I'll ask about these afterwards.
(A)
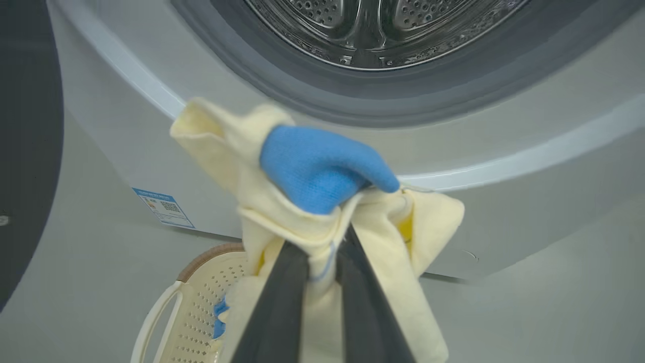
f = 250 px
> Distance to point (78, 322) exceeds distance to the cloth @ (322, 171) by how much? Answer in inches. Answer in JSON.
{"value_in": 10.7}
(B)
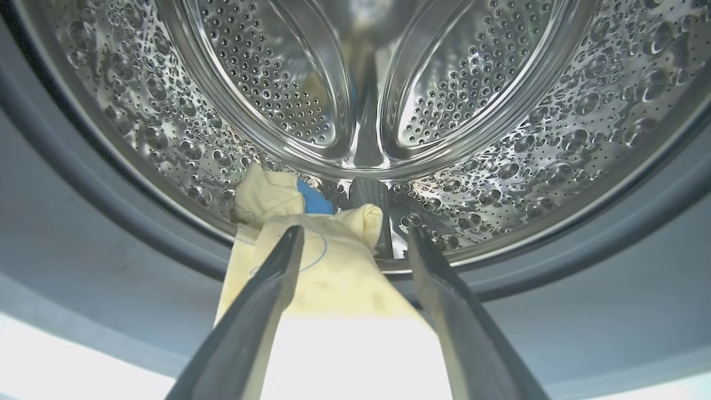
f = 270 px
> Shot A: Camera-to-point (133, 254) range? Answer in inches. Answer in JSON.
{"value_in": 16.8}
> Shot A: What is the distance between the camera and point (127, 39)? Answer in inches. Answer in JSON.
{"value_in": 7.6}
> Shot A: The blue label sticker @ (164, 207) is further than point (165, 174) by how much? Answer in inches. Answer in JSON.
{"value_in": 3.0}
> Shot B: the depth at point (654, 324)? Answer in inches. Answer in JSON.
{"value_in": 4.5}
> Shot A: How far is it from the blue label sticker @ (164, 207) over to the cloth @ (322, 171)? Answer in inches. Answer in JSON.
{"value_in": 15.5}
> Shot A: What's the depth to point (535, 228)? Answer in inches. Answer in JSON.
{"value_in": 10.9}
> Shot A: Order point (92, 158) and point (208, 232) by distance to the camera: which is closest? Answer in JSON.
{"value": "point (208, 232)"}
